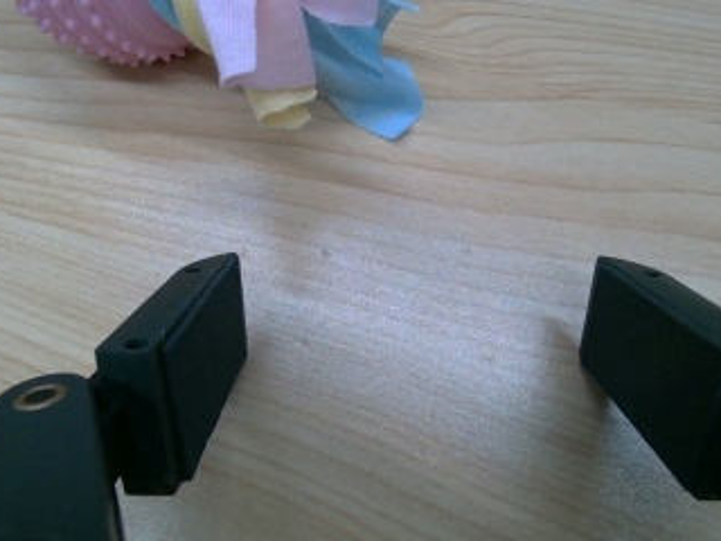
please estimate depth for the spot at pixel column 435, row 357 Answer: Depth: 102mm.
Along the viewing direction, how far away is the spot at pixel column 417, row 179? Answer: I'd say 124mm.
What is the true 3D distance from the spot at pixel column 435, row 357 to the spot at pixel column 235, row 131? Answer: My estimate is 80mm.
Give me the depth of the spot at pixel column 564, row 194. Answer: Its depth is about 120mm.
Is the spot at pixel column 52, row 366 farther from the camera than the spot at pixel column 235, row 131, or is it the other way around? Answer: The spot at pixel column 235, row 131 is farther.
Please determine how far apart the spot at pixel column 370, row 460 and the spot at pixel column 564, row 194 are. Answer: Roughly 78mm in a straight line.
